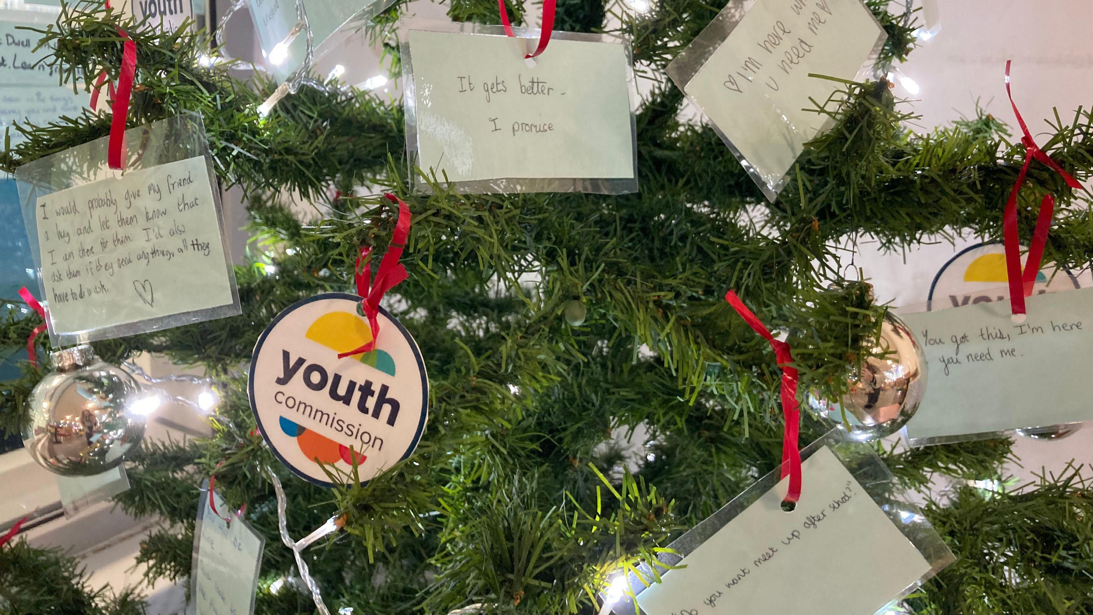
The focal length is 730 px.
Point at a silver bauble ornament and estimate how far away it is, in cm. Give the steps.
Location: (83, 415)
Edge pixels: (59, 474), (105, 362)
Size in the image = √((105 − 59)² + (474 − 362)²) = 121 px
True size ≈ 6.7 cm
Distance from the camera = focal length × true size ÷ size in the image = 730 × 6.7 ÷ 121 = 40.4 cm
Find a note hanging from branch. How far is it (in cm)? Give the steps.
Location: (129, 234)
Edge pixels: (75, 342), (190, 114)
Size in the image = √((190 − 75)² + (342 − 114)²) = 255 px
True size ≈ 12.9 cm
Distance from the camera = focal length × true size ÷ size in the image = 730 × 12.9 ÷ 255 = 36.9 cm
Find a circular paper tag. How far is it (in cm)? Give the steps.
Location: (338, 390)
Edge pixels: (274, 320), (401, 457)
Size in the image = √((401 − 274)² + (457 − 320)²) = 187 px
True size ≈ 8.5 cm
Distance from the camera = focal length × true size ÷ size in the image = 730 × 8.5 ÷ 187 = 33.2 cm
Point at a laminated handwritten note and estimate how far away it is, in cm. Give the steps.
Location: (519, 110)
Edge pixels: (414, 96), (631, 123)
Size in the image = √((631 − 414)² + (123 − 96)²) = 219 px
True size ≈ 10.3 cm
Distance from the camera = focal length × true size ÷ size in the image = 730 × 10.3 ÷ 219 = 34.3 cm
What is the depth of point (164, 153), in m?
0.365
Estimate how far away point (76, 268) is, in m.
0.384
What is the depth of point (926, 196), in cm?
35.2
